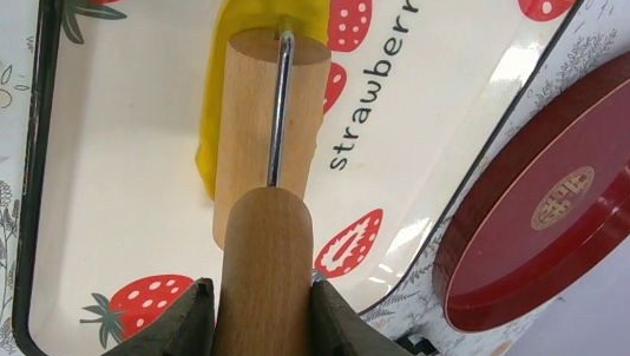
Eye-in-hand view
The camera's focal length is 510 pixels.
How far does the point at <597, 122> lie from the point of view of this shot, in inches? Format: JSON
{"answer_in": 17.0}

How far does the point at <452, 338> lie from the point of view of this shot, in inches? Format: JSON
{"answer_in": 22.9}

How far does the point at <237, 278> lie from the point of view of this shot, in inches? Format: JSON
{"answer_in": 5.1}

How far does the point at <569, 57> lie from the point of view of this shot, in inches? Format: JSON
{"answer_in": 14.2}

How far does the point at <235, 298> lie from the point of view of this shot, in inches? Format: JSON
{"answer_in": 4.9}

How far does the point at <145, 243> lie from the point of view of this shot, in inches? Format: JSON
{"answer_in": 9.8}

